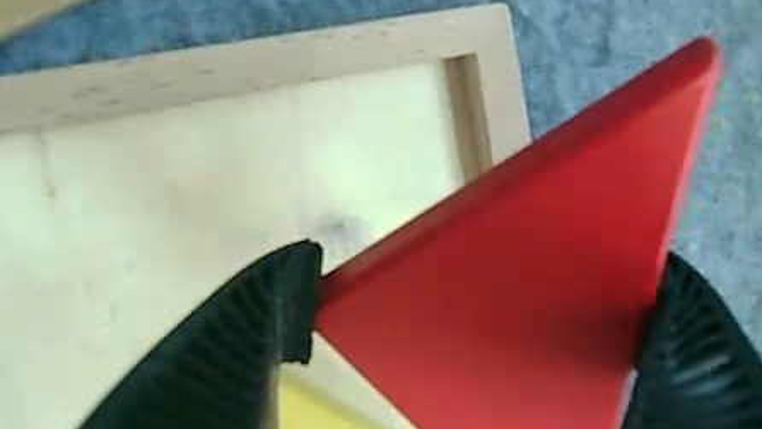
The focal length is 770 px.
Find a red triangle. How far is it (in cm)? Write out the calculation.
Position in the image: (496, 315)
Edges: (406, 224), (655, 294)
Size in pixels = sqrt((655 - 406)**2 + (294 - 224)**2) = 259 px
Physical size ~ 3.5 cm
Distance = focal length * physical size / size in pixels = 770 * 3.5 / 259 = 10.4 cm
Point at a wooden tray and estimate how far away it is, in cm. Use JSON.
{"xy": [55, 212], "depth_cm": 13.3}
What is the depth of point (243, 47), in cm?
13.7
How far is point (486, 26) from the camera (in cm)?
15.5
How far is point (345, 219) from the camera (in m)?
0.152
